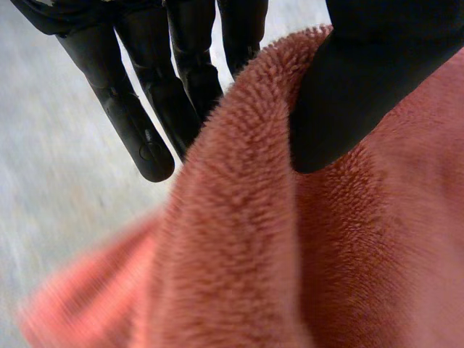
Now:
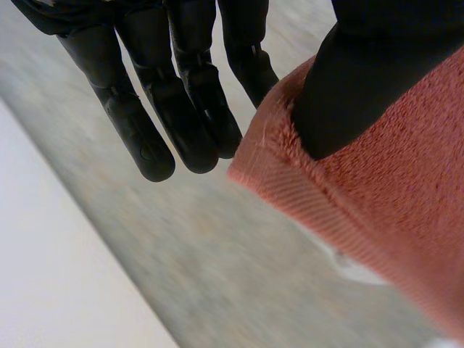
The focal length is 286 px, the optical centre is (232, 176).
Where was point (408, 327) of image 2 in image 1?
out of view
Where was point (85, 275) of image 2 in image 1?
out of view
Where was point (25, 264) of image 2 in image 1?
out of view
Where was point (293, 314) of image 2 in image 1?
out of view
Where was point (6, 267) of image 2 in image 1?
out of view
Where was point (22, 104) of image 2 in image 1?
out of view
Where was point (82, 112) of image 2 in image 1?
[8, 219]
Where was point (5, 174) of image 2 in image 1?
out of view
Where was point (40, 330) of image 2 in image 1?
out of view
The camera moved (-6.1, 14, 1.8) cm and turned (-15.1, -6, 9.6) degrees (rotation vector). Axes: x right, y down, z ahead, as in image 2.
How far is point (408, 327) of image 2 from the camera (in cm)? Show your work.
Match in image 1: out of view, so can't triangulate
Depth by eye ≈ 47.9 cm
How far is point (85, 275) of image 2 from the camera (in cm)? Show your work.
Match in image 1: out of view, so can't triangulate
Depth by eye ≈ 52.4 cm
